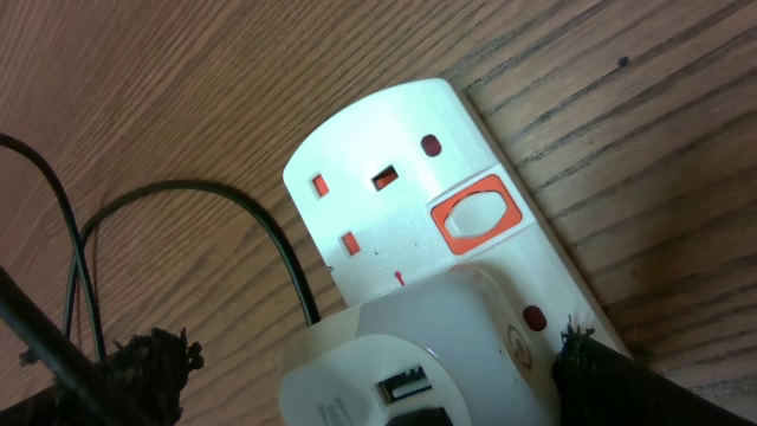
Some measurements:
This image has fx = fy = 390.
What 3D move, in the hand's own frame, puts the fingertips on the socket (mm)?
5 to the right, 39 up, 41 forward
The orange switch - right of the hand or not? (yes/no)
Yes
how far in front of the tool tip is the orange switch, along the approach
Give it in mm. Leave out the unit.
25
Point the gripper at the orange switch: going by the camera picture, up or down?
up
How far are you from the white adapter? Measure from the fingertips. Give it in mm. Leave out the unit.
14
